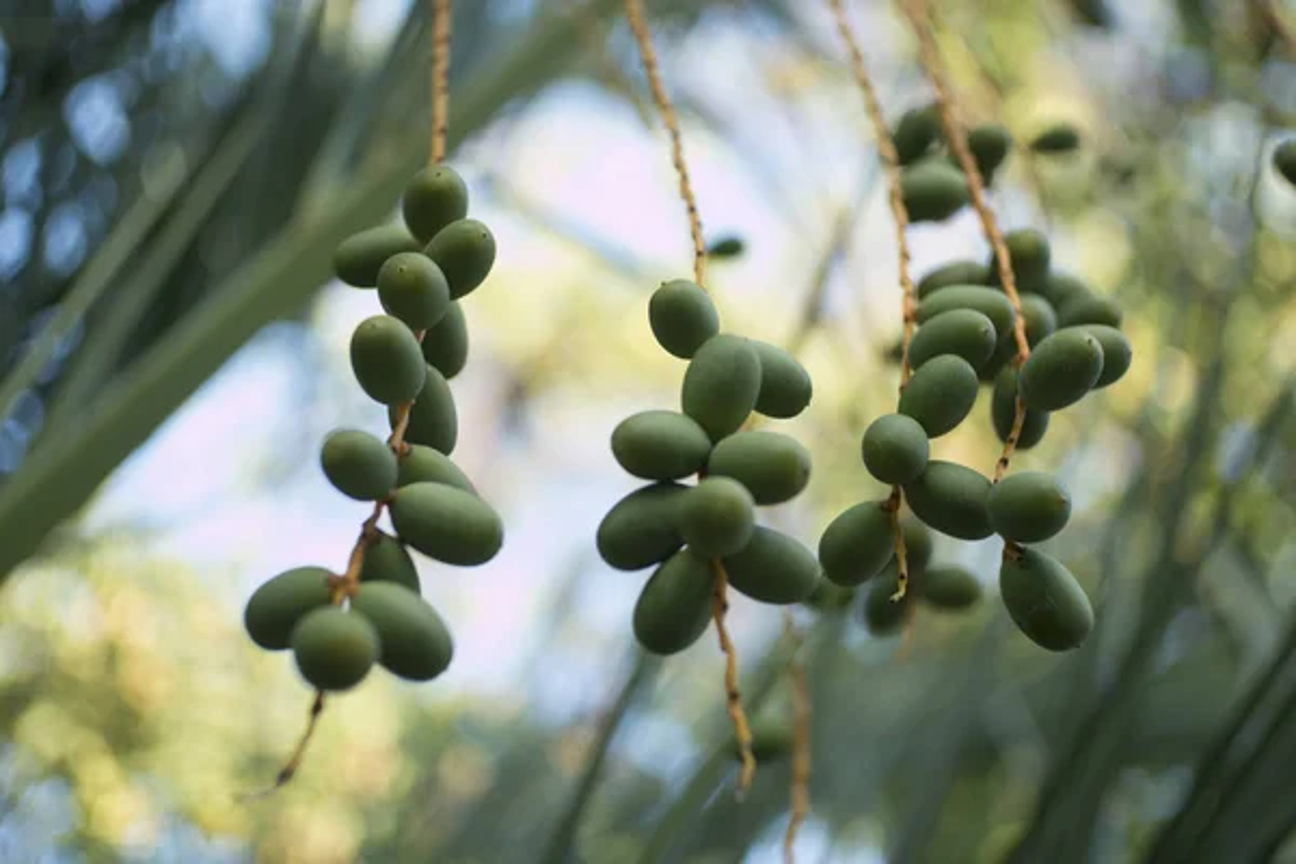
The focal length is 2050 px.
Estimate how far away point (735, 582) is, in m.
0.433
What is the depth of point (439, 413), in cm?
44.7
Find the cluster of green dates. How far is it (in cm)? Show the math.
Location: (392, 469)
Endpoints: (353, 685), (443, 167)
Size in pixels = sqrt((443 - 353)**2 + (685 - 167)**2) = 526 px
Physical size ~ 10.8 cm
Depth = focal length * physical size / size in pixels = 2050 * 10.8 / 526 = 42.1 cm
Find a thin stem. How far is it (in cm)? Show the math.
Location: (733, 679)
Endpoints: (716, 560), (746, 793)
Size in pixels = sqrt((746 - 716)**2 + (793 - 560)**2) = 235 px
Physical size ~ 5.1 cm
Depth = focal length * physical size / size in pixels = 2050 * 5.1 / 235 = 44.5 cm
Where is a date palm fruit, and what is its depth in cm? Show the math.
Location: (446, 523)
Endpoints: (392, 502), (502, 545)
Size in pixels = sqrt((502 - 392)**2 + (545 - 502)**2) = 118 px
Physical size ~ 2.4 cm
Depth = focal length * physical size / size in pixels = 2050 * 2.4 / 118 = 41.7 cm
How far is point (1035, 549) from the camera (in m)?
0.445
